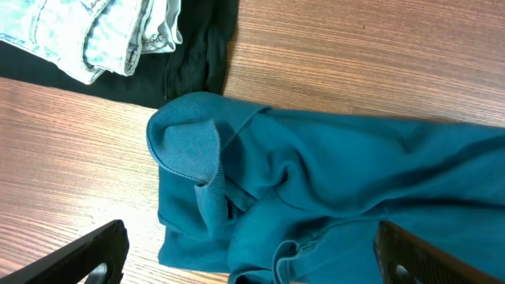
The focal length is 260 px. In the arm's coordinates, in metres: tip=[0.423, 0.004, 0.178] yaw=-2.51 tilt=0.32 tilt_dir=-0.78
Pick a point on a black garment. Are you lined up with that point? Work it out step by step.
Black garment: at (181, 72)
Spot straight below the gripper: (260, 151)
Gap right in the image ≈ -0.076 m
Gap up in the image ≈ 0.078 m
Image right, in the arm's axes = (cos(yaw), sin(yaw)) = (cos(-2.51), sin(-2.51)) = (-0.807, -0.590)
Image up, in the arm's axes = (-sin(yaw), cos(yaw)) = (0.590, -0.807)
Move = gap right × image right + gap up × image up = -0.076 × (-0.807, -0.590) + 0.078 × (0.590, -0.807) = (0.107, -0.018) m
New position = tip + move = (0.423, 0.004) + (0.107, -0.018) = (0.530, -0.014) m
Length of the move = √(0.107² + (-0.018)²) = 0.109 m
Lined up (within 0.02 m)? 0.109 ≥ 0.02, so no
